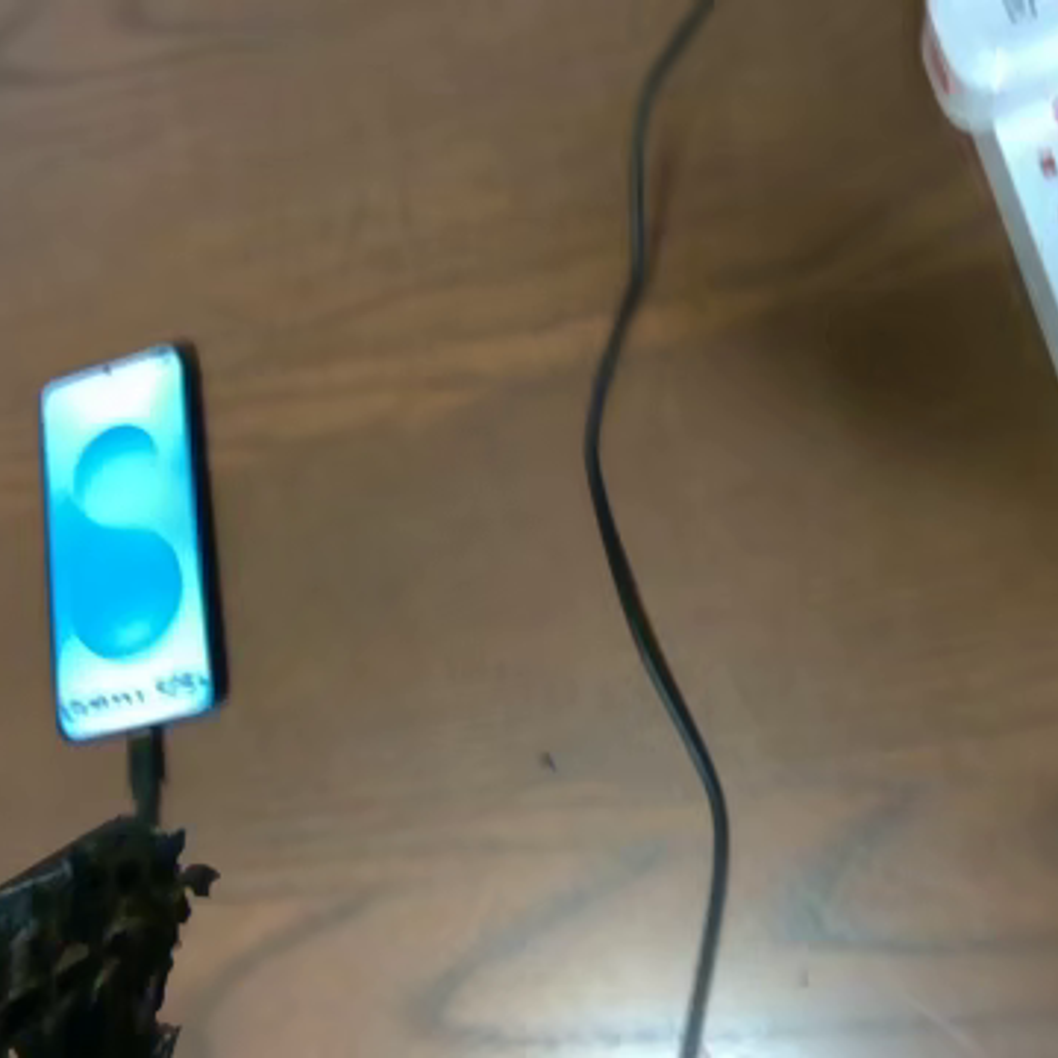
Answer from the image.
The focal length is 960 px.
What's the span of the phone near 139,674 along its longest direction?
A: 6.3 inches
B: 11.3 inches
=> A
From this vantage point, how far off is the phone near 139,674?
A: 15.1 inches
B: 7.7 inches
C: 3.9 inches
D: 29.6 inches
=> A
